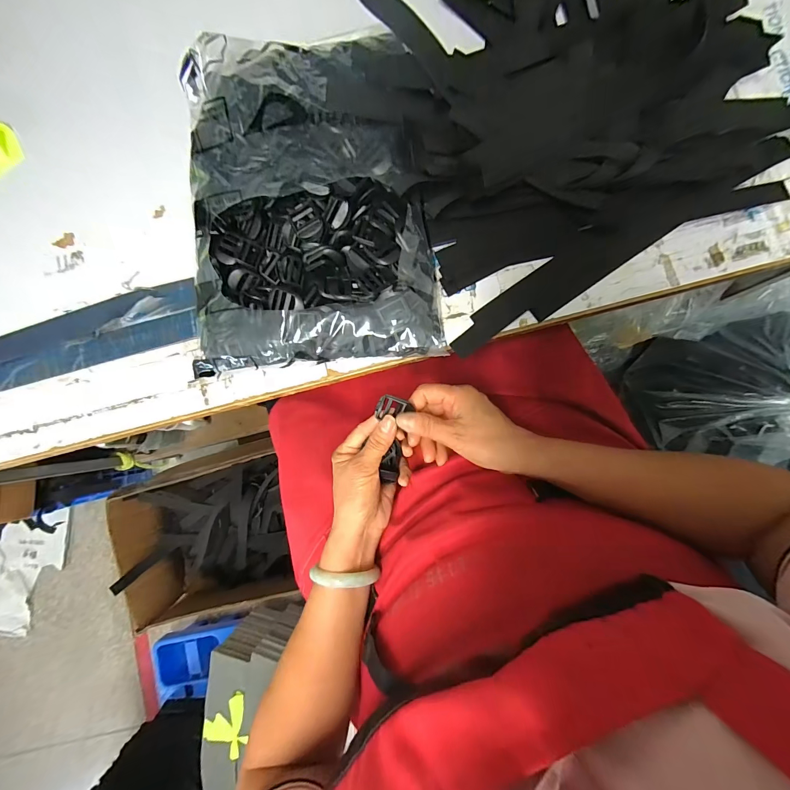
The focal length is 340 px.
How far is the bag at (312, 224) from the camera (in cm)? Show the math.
Edges: (315, 43), (315, 361)
True size ≈ 35.3 cm
Apparent size = 361 − 43 = 318 px
Depth = focal length × true size ÷ apparent size = 340 × 35.3 ÷ 318 = 37.7 cm
